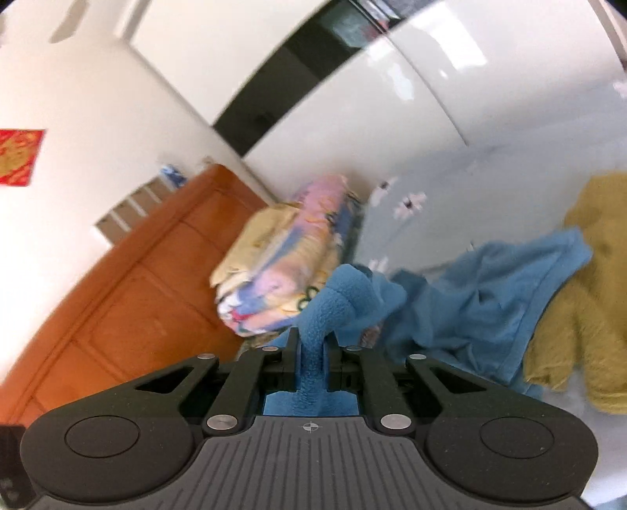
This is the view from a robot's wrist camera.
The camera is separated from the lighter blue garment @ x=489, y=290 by 32 centimeters.
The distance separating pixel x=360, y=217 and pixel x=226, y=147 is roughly 98 centimeters.
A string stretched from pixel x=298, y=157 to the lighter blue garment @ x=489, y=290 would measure 136 centimeters.
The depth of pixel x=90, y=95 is 102 centimeters.
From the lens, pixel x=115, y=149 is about 111 centimeters away.
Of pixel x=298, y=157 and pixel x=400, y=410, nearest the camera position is pixel x=400, y=410.
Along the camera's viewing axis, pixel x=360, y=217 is 117 centimeters out.
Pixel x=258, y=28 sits 105 centimeters from the camera.
